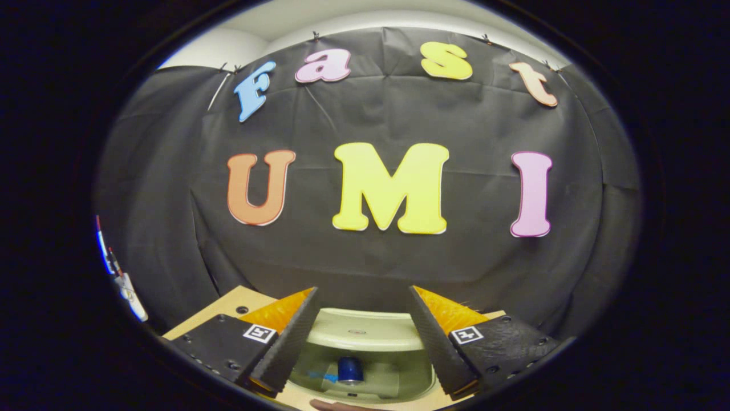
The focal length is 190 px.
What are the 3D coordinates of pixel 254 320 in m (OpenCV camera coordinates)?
(-0.067, 0.074, 0.073)

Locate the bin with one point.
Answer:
(365, 331)

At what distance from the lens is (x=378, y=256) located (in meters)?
0.56

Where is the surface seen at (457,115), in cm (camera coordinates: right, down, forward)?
(27.6, -33.4, 43.7)

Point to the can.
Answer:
[349,370]

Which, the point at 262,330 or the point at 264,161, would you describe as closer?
the point at 262,330

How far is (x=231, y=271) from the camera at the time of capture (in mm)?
646

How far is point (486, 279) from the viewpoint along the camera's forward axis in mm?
479

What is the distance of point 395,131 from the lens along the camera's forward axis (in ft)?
1.61

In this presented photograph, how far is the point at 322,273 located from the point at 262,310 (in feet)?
1.73

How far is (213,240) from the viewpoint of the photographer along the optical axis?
0.61m

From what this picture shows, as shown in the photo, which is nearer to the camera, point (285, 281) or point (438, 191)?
point (438, 191)

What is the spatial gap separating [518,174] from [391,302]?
63.0cm

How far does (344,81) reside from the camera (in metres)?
0.48

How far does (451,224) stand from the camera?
493 millimetres

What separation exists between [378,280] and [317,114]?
66.5 cm

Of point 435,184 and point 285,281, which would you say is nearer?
point 435,184

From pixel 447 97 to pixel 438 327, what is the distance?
2.092 ft

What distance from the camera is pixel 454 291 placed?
1.684 ft
